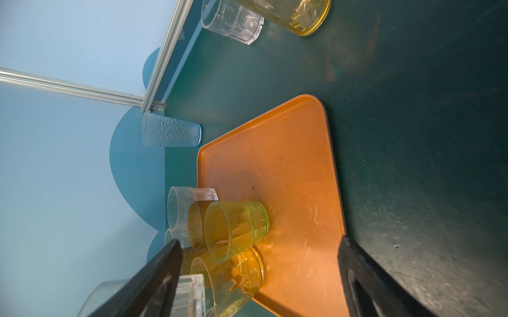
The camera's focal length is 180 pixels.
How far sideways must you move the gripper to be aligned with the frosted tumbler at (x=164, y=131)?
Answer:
That's 0.221m to the left.
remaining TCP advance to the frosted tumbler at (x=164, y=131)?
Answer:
0.354m along the approach axis.
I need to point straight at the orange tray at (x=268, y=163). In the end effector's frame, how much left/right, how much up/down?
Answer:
It's 0.025m to the right and 0.067m down.
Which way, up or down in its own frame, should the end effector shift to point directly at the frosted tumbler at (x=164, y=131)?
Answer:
Go down.
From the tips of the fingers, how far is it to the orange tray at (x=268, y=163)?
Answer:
0.197m from the fingertips.
